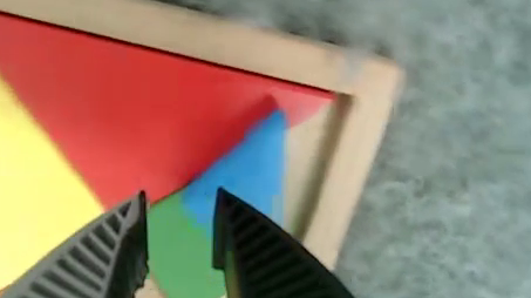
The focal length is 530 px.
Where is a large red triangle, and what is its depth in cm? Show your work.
Position in the image: (140, 117)
Edge pixels: (103, 205), (142, 47)
Size in pixels = sqrt((142 - 103)^2 + (205 - 47)^2) = 163 px
Actual size ≈ 4.5 cm
Distance from the camera = focal length * actual size / size in pixels = 530 * 4.5 / 163 = 14.6 cm
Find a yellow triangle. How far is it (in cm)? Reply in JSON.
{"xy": [12, 200], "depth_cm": 14.7}
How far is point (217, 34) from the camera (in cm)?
12.9
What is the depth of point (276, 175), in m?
0.141
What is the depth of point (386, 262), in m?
0.161
